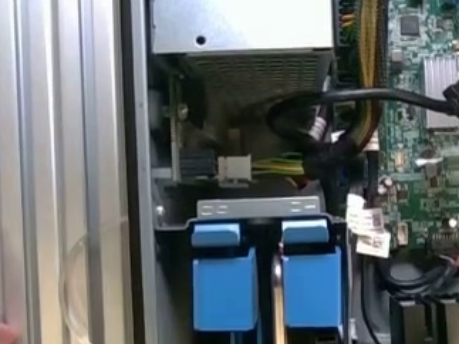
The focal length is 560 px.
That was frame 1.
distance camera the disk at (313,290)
198 mm.

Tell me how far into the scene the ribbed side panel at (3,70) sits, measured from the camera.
389 mm.

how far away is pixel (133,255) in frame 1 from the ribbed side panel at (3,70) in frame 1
244 mm.

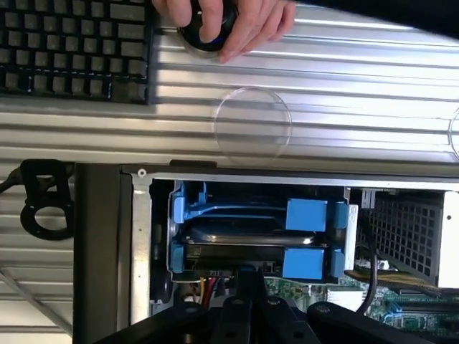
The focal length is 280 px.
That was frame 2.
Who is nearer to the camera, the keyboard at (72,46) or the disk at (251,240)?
The disk.

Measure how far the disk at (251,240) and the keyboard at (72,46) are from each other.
275 mm.

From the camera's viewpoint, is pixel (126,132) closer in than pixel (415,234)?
Nope.

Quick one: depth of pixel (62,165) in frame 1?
381 mm.

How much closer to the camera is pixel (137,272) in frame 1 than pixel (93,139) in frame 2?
139 mm.

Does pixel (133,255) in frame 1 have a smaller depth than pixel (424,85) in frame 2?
Yep.

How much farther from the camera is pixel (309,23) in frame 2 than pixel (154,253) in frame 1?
147 mm.

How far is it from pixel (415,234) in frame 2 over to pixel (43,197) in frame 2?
346 mm.

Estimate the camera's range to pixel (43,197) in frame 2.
299 mm.

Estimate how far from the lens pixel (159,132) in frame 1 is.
217 mm.

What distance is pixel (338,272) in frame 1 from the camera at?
198 mm.

